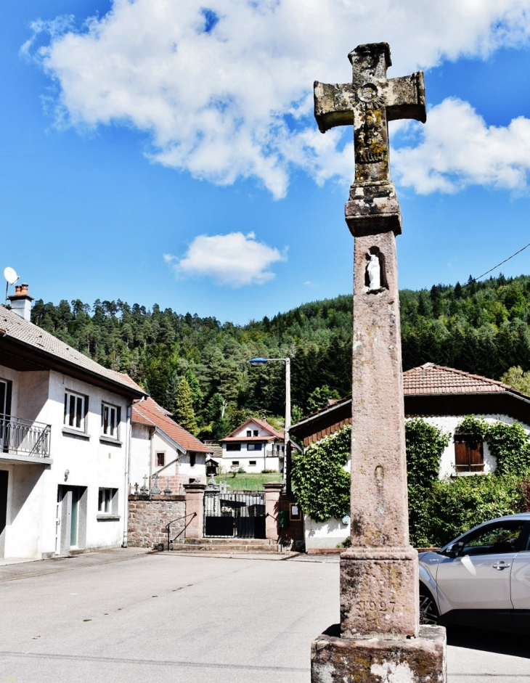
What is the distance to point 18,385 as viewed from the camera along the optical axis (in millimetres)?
20625

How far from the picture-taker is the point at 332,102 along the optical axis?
17.5 feet

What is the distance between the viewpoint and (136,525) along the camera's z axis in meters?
25.3

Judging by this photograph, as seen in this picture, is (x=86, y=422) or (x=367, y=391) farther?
(x=86, y=422)

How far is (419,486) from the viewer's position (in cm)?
2162

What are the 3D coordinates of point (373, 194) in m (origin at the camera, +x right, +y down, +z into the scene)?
(0.80, -1.09, 5.07)

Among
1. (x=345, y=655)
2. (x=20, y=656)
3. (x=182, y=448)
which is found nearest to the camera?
(x=345, y=655)

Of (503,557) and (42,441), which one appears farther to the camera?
(42,441)

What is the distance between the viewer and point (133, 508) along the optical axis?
25453 mm

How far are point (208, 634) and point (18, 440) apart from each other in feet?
40.8

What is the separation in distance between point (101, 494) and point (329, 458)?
26.8ft

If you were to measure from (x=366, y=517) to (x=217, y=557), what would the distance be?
18298mm

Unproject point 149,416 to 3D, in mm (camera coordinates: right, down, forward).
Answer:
(-6941, 4554, 41438)

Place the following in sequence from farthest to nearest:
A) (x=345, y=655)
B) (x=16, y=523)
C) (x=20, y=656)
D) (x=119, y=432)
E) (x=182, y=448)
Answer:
1. (x=182, y=448)
2. (x=119, y=432)
3. (x=16, y=523)
4. (x=20, y=656)
5. (x=345, y=655)

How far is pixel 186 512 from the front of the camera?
24.9 m

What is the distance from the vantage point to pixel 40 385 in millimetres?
20531

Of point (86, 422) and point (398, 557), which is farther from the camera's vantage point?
point (86, 422)

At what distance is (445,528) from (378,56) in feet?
57.9

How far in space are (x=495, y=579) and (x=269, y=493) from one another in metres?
16.7

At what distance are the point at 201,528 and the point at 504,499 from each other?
10.7 metres

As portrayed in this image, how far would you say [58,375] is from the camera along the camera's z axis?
2111 cm

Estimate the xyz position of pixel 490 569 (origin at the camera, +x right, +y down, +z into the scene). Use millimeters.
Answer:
(2574, 2603, 7844)

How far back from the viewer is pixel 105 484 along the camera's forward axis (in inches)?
941
